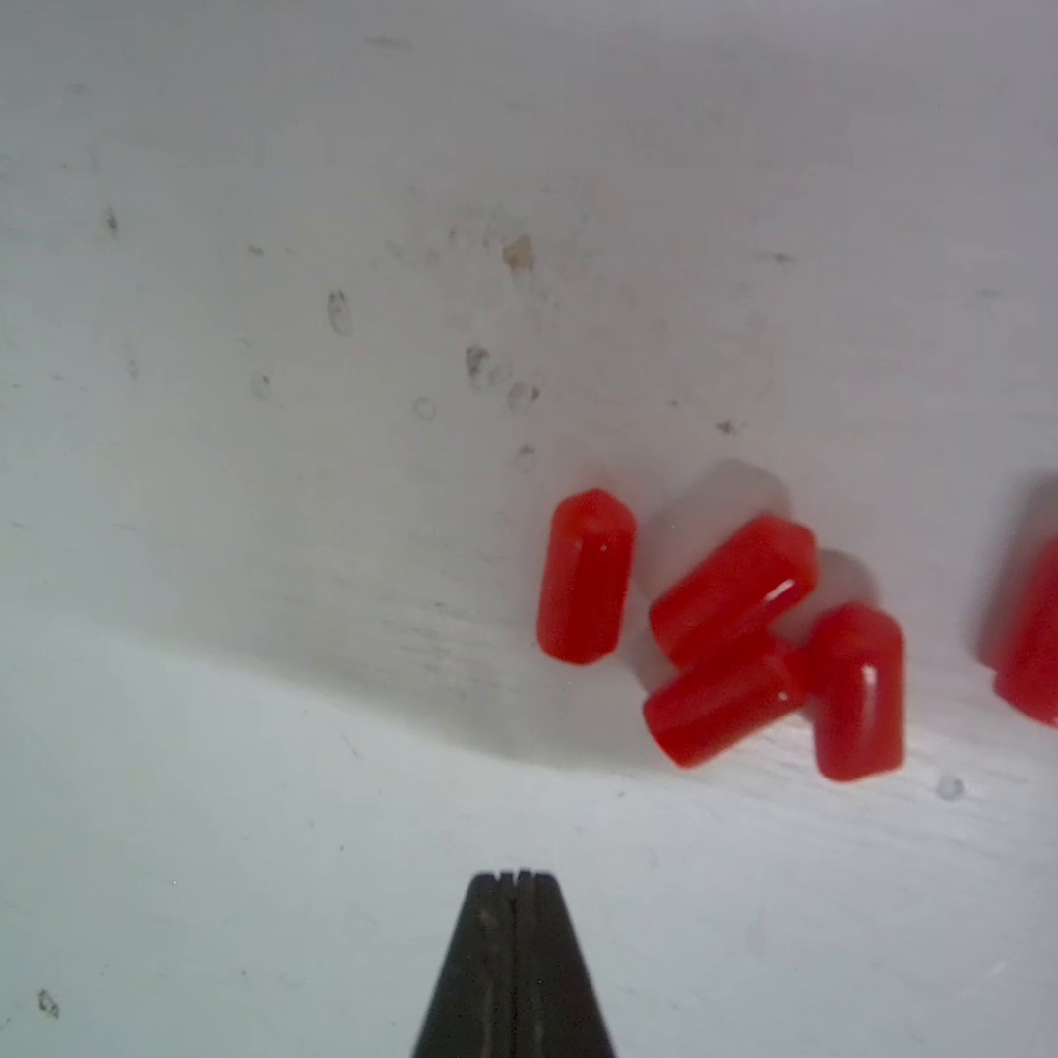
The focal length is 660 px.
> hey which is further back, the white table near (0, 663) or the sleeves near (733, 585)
white table
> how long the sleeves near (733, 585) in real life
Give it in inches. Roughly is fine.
1
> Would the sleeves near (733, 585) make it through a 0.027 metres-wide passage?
Yes
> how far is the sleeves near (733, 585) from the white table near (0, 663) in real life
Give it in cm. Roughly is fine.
14
